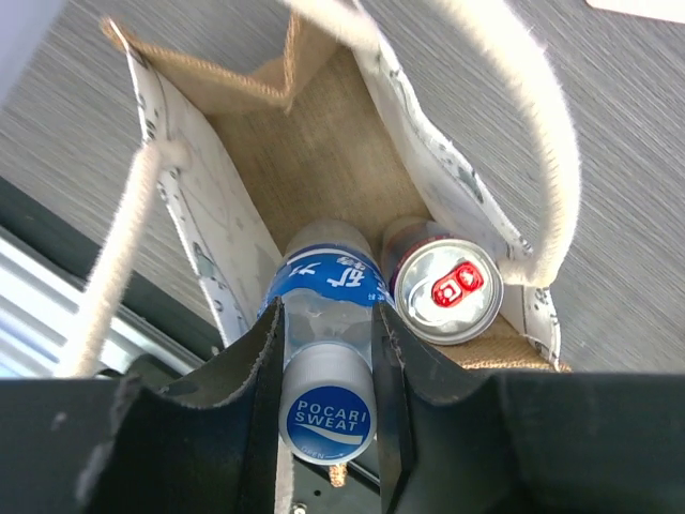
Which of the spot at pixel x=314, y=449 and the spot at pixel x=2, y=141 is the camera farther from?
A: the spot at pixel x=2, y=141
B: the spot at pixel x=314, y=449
A: the spot at pixel x=2, y=141
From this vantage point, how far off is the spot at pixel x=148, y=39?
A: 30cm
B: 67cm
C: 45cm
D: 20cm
A: 30cm
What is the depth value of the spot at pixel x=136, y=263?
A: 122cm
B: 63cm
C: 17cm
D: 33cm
D: 33cm
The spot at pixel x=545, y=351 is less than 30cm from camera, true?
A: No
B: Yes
B: Yes
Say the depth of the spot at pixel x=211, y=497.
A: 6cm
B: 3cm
A: 6cm
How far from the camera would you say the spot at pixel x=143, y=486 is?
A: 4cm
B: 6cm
A: 4cm
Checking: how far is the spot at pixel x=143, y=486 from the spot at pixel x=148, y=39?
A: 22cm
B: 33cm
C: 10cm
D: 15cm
B: 33cm
